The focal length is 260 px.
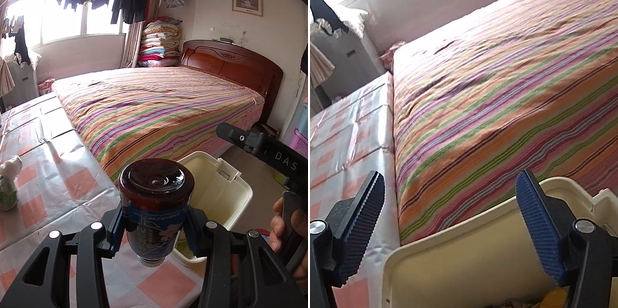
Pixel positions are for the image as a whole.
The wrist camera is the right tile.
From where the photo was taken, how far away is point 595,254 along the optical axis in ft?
0.217

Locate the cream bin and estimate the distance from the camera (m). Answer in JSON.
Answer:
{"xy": [389, 283], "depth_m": 0.234}

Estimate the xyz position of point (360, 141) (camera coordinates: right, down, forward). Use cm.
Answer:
(-24.3, -2.6, 57.4)

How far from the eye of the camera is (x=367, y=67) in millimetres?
2066

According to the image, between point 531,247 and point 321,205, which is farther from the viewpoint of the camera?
point 321,205

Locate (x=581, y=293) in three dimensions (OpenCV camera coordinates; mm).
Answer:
(30, 37, 54)

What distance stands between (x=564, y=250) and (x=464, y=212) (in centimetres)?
30.0

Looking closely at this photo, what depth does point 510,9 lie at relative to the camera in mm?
1023

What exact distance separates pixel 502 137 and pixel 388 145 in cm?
26.2

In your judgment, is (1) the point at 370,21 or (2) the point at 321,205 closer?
(2) the point at 321,205

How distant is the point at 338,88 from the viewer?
2078 millimetres

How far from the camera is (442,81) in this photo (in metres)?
0.609

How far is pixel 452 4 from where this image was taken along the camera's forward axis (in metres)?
2.438

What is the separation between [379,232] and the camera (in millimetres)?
307

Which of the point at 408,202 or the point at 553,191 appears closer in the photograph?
the point at 553,191

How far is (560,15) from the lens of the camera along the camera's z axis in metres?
0.647

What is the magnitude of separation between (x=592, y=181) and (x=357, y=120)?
63.3 cm

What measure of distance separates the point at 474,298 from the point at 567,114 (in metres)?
0.289
